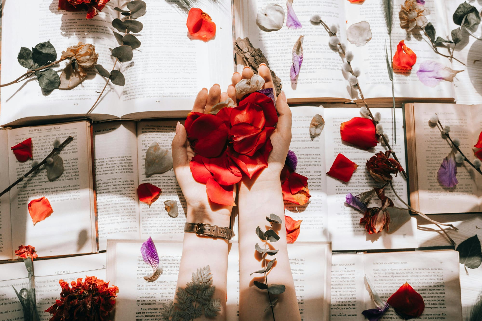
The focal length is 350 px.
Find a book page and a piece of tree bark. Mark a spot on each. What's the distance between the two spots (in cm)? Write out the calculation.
Book page: at (362, 183), depth ≈ 48.4 cm
Piece of tree bark: at (255, 60), depth ≈ 47.2 cm
Difference across the image ≈ 22.2 cm
Depth difference = 48.4 - 47.2 = 1.2 cm
Straight-line distance = √(difference across the image² + depth difference²) = √(22.2² + 1.2²) = 22.2 cm
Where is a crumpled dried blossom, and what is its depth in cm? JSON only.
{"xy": [435, 73], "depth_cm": 49.1}
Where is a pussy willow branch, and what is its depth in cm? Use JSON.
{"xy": [363, 97], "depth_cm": 47.9}
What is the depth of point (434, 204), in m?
0.481
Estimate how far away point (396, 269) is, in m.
0.467
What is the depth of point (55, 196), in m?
0.478
